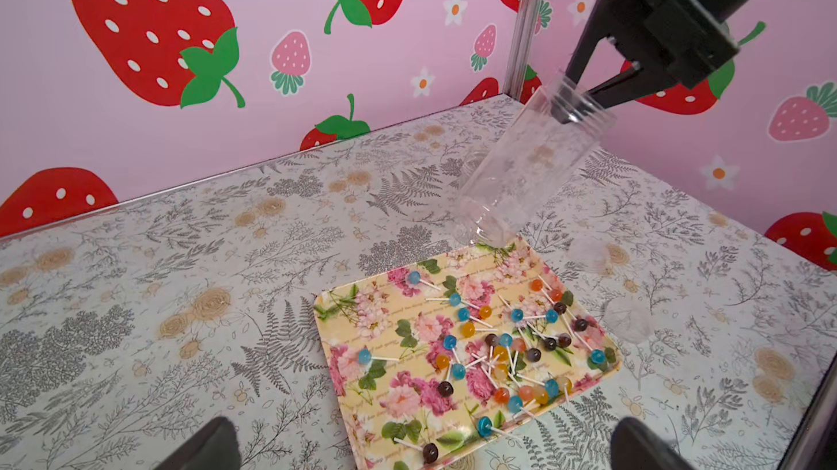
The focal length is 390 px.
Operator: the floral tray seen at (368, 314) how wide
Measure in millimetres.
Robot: Approximately 207 millimetres.
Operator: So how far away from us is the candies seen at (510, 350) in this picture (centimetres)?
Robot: That's 41.0 centimetres.
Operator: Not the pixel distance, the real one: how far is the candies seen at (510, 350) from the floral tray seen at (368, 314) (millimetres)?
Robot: Somewhere around 160 millimetres.
